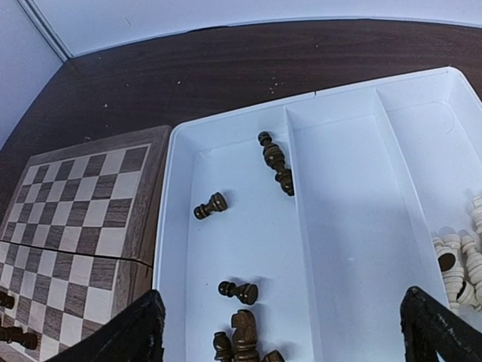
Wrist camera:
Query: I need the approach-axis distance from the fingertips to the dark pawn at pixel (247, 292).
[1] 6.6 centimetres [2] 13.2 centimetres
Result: 1
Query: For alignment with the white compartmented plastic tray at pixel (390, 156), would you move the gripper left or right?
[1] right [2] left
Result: 1
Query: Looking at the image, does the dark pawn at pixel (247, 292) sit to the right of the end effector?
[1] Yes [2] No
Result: 2
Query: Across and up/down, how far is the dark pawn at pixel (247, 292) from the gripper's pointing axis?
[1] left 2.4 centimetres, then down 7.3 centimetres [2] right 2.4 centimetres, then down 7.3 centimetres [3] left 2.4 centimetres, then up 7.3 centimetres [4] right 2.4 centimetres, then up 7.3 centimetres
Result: 1
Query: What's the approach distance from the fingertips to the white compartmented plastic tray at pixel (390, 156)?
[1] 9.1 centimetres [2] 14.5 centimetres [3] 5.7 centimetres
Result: 2
